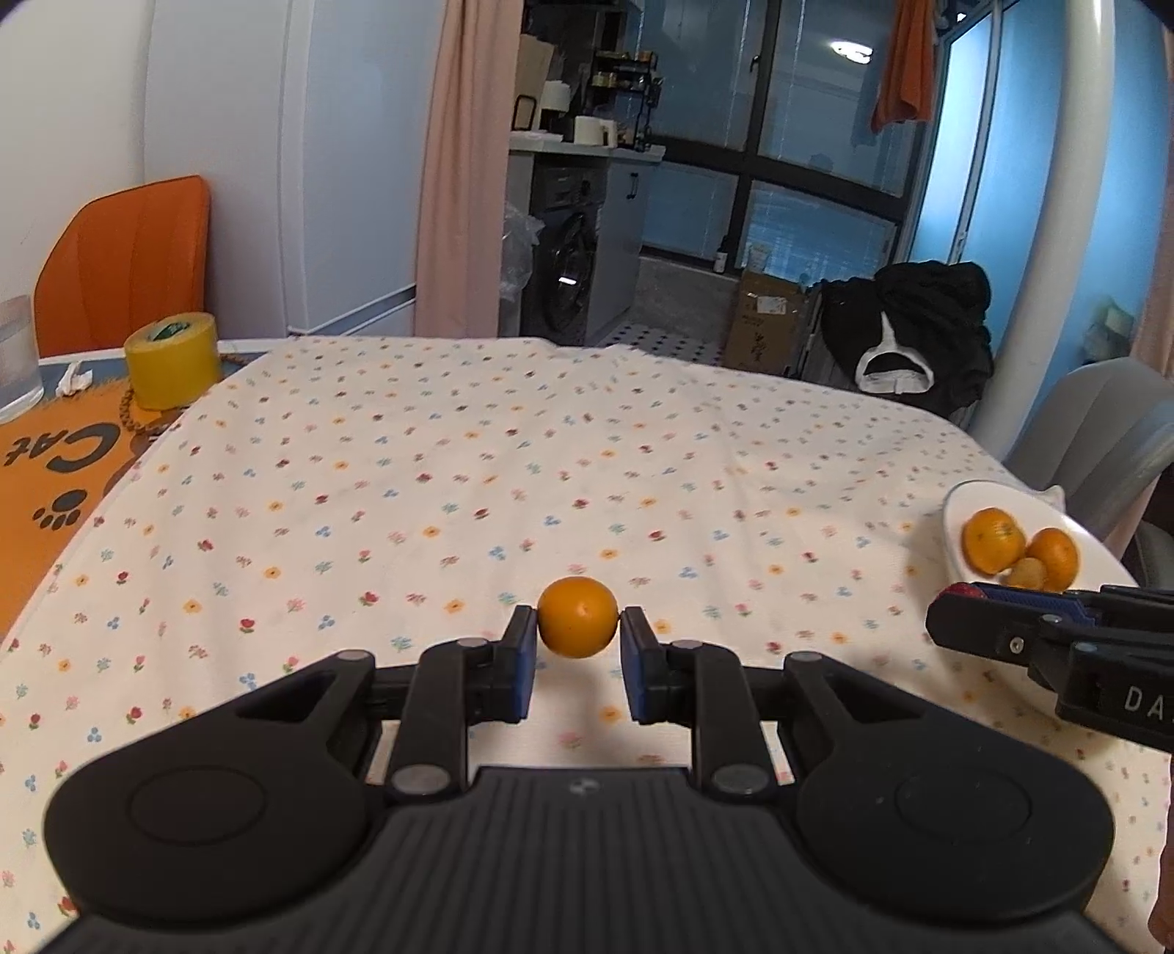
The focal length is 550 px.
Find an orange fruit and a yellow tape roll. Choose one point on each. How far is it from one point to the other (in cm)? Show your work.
Orange fruit: at (577, 607), depth ≈ 15.2 cm
Yellow tape roll: at (173, 359), depth ≈ 30.8 cm
Difference in the image plane ≈ 32.3 cm
Depth difference = 30.8 − 15.2 = 15.6 cm
Distance = √(difference in the image plane² + depth difference²) = √(32.3² + 15.6²) = 35.9 cm
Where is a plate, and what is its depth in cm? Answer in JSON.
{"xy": [968, 498], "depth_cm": 28.6}
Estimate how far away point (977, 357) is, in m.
0.94
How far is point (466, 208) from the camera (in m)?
1.05
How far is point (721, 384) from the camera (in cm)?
44.6
